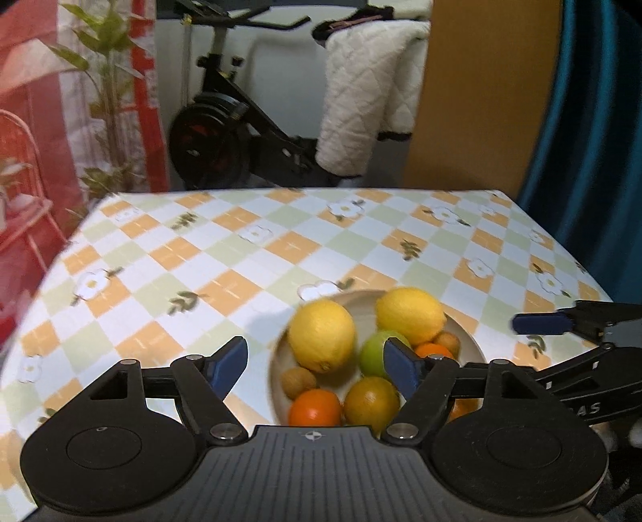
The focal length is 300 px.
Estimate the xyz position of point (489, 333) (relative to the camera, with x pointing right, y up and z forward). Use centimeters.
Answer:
(20.1, -7.1, 29.9)

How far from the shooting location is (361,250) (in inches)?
15.69

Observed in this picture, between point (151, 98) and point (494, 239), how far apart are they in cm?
110.1

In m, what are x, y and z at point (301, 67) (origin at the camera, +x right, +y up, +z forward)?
(-0.059, 0.917, 1.121)

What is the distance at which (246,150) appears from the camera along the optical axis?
1.165 meters

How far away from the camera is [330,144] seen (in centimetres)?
83.6

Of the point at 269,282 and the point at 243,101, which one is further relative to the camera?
the point at 243,101

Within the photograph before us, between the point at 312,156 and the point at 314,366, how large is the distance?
0.965 m

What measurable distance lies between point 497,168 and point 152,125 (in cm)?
109.9

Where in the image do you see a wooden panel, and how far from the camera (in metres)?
[482, 100], 0.532 metres

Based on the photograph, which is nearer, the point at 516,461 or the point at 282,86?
the point at 516,461

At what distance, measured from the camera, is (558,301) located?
13.39 inches

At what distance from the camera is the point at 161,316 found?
0.291 m

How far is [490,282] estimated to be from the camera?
1.196ft

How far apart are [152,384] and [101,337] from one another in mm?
249

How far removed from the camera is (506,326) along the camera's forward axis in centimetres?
30.7

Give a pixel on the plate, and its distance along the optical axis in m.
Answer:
(277,361), 0.239 m

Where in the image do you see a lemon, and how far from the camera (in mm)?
(322, 336), 224 mm

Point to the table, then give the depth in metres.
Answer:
[201, 257], 0.367 metres

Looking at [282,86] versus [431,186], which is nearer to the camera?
[431,186]

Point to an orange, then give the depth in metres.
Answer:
[315,408], 0.193 metres

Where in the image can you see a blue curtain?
[594,121]

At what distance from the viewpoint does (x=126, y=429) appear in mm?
53
